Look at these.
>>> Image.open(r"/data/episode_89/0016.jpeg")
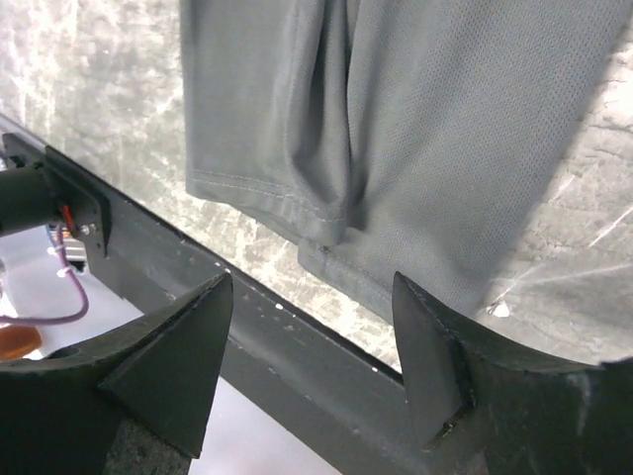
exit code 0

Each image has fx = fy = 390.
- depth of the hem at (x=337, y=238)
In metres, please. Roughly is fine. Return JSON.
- {"answer_m": 0.22}
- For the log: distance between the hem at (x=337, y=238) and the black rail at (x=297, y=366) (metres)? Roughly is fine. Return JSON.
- {"answer_m": 0.12}
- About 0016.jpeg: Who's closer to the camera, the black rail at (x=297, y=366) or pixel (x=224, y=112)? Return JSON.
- {"answer": "pixel (x=224, y=112)"}
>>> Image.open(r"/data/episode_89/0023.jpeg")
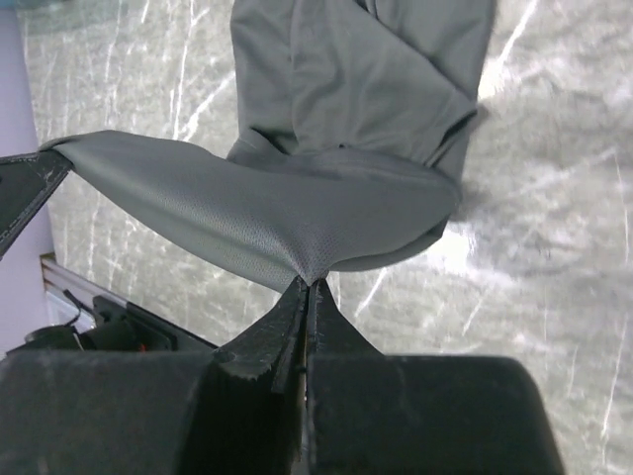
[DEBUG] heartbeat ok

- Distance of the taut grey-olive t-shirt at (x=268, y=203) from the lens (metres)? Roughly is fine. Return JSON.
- {"answer_m": 0.17}
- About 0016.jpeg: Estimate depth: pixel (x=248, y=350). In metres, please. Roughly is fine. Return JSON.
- {"answer_m": 0.31}
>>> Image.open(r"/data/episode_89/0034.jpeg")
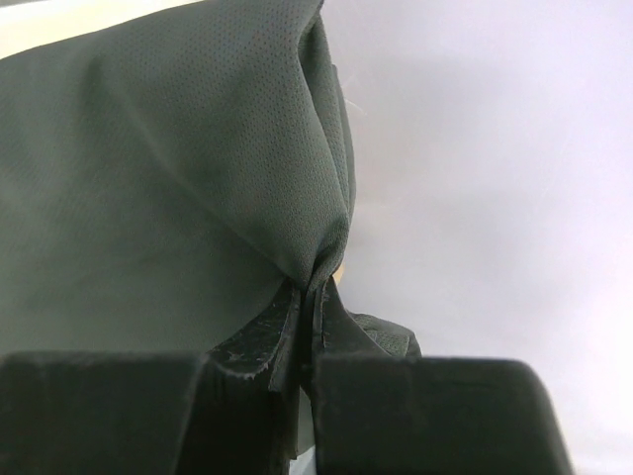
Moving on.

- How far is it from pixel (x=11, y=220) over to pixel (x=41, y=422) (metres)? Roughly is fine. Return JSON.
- {"answer_m": 0.18}
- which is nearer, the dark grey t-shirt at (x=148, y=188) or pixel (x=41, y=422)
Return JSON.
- {"answer": "pixel (x=41, y=422)"}
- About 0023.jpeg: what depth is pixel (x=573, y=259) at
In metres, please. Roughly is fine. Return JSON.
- {"answer_m": 0.24}
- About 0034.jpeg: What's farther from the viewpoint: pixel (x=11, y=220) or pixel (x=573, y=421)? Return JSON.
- {"answer": "pixel (x=573, y=421)"}
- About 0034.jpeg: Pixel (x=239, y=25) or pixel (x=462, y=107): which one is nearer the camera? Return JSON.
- {"answer": "pixel (x=239, y=25)"}
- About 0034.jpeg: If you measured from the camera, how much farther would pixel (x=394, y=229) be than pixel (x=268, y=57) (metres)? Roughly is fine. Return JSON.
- {"answer_m": 0.19}
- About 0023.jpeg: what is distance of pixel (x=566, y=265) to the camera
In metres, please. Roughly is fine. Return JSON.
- {"answer_m": 0.25}
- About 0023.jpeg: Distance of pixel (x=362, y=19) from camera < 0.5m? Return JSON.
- {"answer": true}
